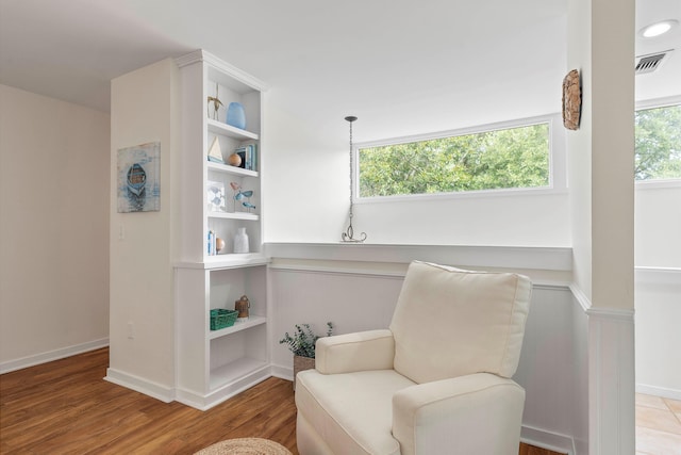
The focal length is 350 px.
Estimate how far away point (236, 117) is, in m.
2.670
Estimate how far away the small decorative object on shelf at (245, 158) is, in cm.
275.8
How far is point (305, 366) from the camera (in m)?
2.451
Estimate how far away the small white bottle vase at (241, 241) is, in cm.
271.1
